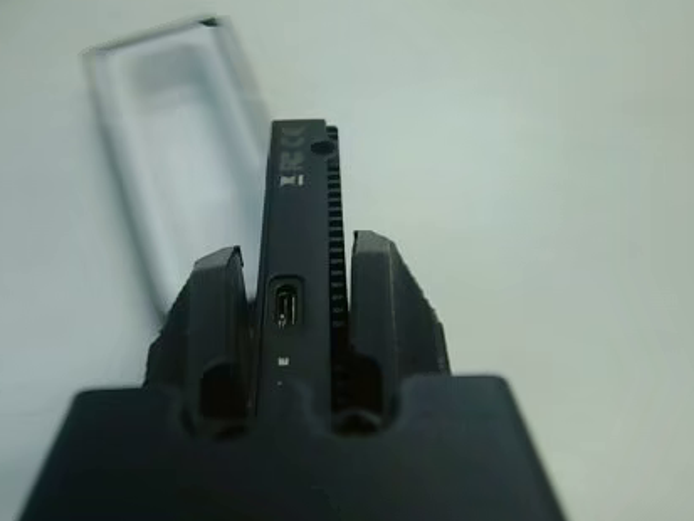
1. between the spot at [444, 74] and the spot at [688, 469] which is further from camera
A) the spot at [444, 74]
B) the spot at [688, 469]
A)
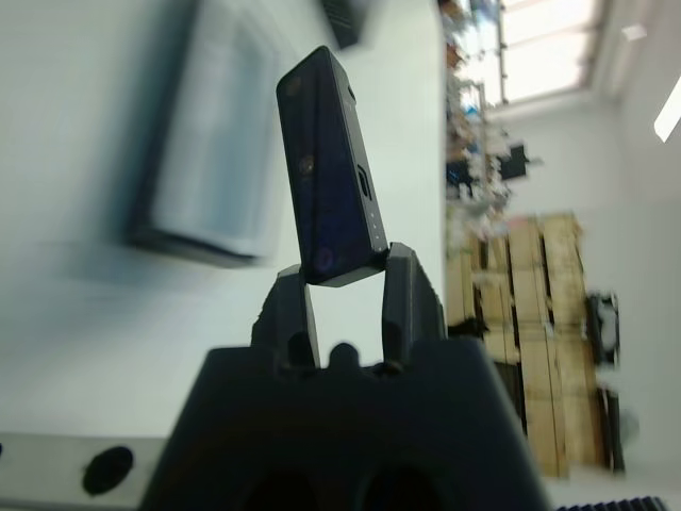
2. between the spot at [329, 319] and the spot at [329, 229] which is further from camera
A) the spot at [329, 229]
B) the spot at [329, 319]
B)
